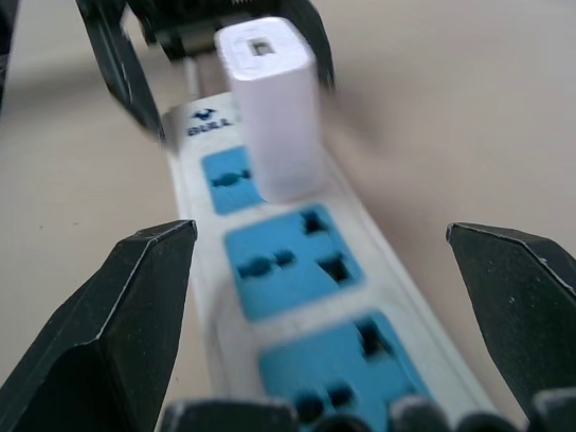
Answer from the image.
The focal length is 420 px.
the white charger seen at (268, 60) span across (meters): 0.024
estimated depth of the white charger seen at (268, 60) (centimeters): 11.5
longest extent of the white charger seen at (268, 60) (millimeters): 59
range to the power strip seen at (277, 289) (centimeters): 12.2
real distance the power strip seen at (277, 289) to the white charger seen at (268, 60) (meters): 0.065
